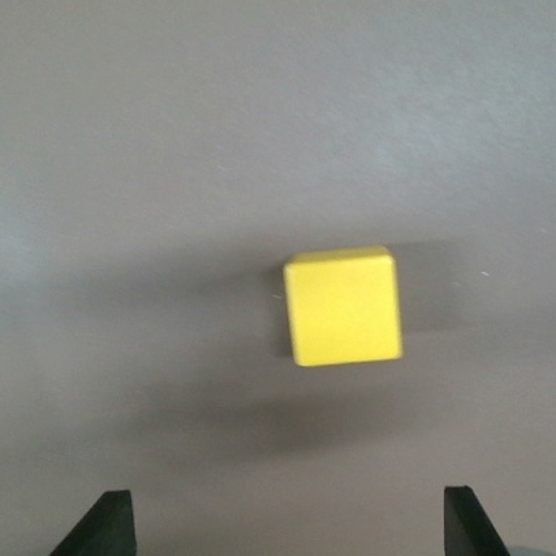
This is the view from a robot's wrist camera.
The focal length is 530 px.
<question>Is the block on the gripper's right or left side?</question>
<answer>right</answer>
<question>Report the distance the block lies ahead of the fingertips along the gripper's heading.</question>
<answer>10 cm</answer>
